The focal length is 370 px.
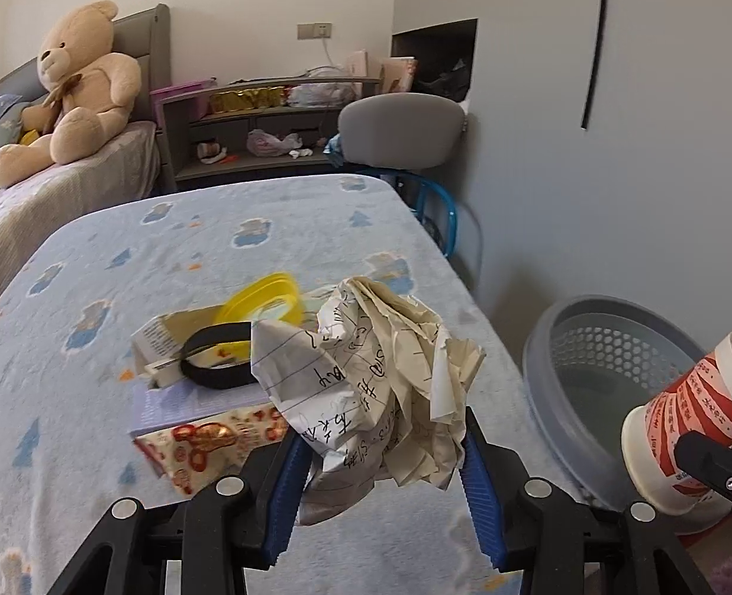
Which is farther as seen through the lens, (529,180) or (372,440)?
(529,180)

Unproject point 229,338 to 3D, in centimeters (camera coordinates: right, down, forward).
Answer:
(-8.4, 2.4, 21.2)

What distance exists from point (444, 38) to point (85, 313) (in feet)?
5.720

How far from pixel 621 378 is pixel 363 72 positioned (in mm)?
1508

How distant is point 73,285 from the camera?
377 mm

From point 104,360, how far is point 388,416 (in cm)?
31.1

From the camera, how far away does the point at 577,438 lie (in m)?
0.194

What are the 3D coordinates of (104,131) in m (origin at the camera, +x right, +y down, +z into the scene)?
(-0.911, -0.604, 0.930)

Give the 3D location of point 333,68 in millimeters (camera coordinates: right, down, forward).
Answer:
(-163, -1079, 1466)

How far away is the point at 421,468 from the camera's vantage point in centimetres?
10.3

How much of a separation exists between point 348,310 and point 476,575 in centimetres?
17.0

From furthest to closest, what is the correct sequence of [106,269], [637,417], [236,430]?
1. [106,269]
2. [236,430]
3. [637,417]

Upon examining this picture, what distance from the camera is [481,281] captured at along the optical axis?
0.991 m

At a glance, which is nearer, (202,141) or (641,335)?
(641,335)

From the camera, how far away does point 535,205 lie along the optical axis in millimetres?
702

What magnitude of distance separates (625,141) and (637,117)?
5.0 cm

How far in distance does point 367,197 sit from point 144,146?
120.9 centimetres

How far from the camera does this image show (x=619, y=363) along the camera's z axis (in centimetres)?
35.6

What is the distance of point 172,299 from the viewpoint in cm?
35.1

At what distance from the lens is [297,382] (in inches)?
3.64

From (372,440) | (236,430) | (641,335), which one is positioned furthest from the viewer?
(641,335)

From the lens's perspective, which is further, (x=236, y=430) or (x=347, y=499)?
(x=236, y=430)

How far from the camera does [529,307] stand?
0.767 meters
